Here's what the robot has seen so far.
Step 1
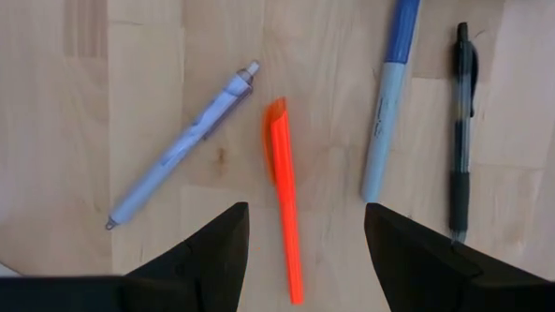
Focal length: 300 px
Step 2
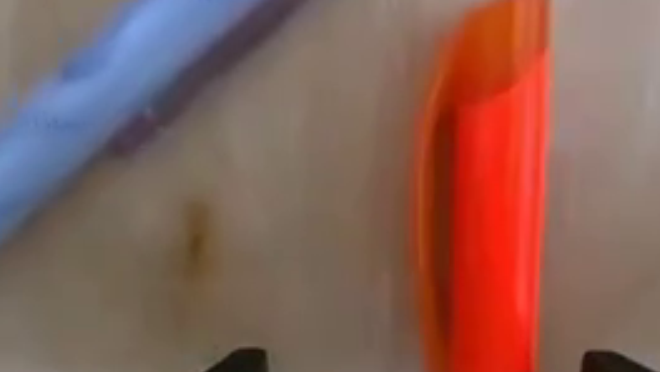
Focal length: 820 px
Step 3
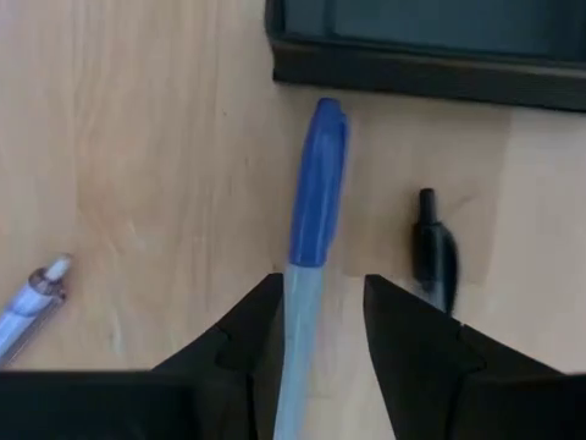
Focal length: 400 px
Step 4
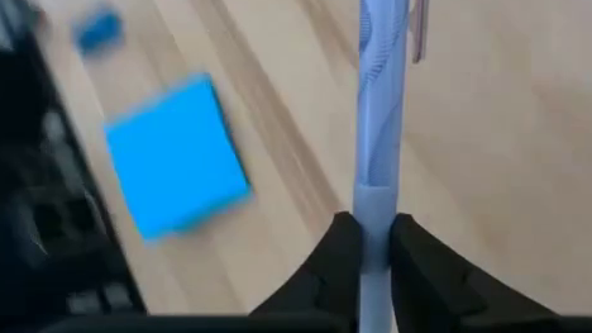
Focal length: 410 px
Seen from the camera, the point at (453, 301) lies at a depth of 0.059 m.
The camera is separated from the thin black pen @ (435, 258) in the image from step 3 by 0.131 m.
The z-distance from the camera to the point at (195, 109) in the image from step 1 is 0.193 m.
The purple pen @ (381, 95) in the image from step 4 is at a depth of 0.092 m.
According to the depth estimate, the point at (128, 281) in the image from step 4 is 0.321 m from the camera.
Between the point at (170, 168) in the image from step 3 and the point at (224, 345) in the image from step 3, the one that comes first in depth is the point at (224, 345) in the image from step 3.
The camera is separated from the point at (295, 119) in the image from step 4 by 0.217 m.
